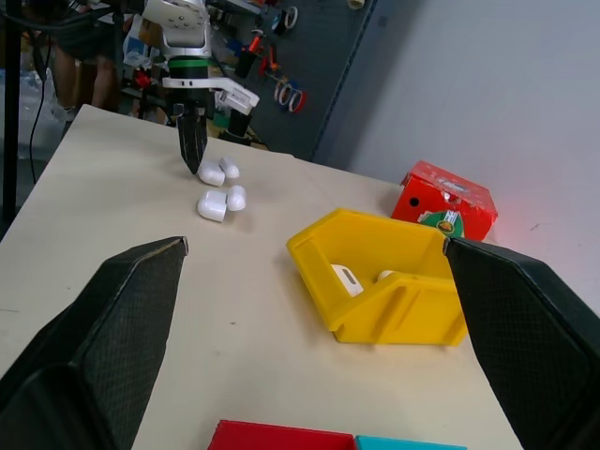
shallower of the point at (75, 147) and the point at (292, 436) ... point at (292, 436)
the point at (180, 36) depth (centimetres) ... 43.8
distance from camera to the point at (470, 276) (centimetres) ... 9.0
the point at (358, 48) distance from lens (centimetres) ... 109.2
